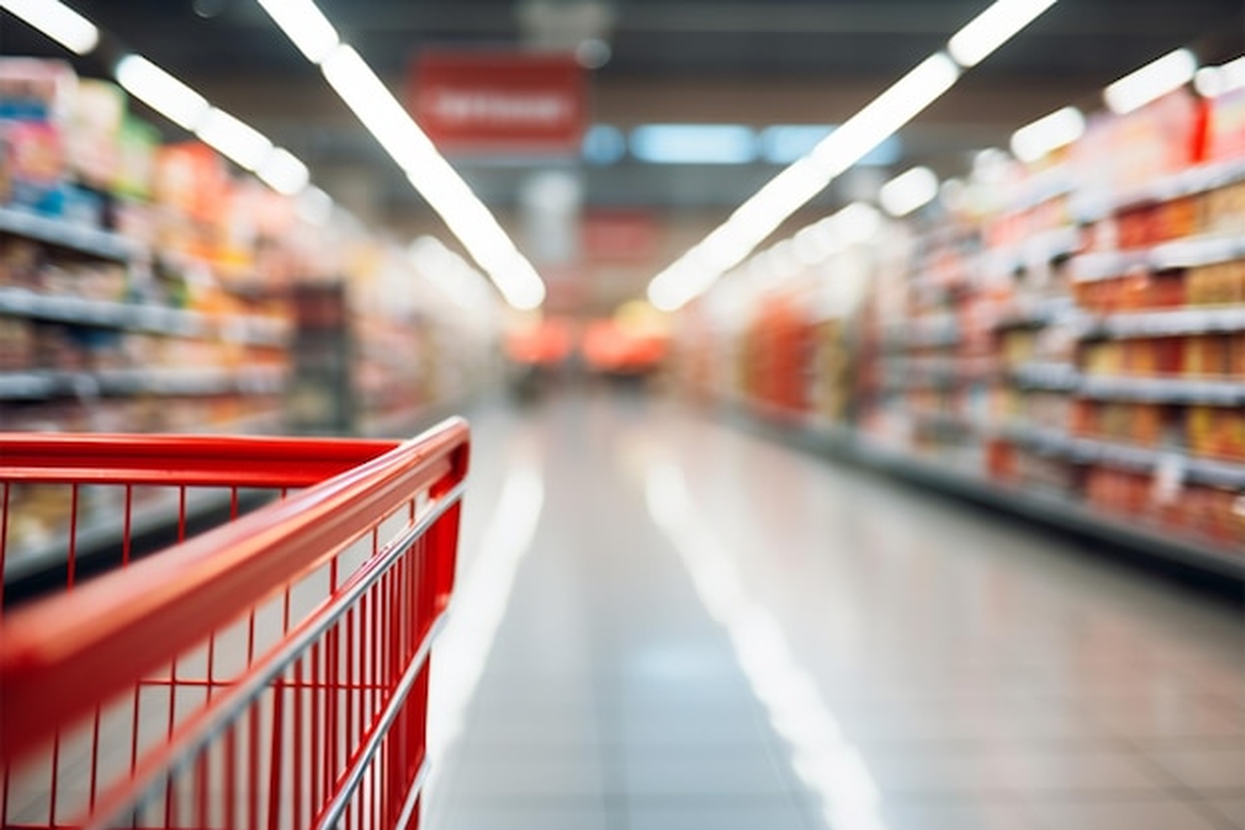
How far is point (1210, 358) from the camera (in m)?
4.957
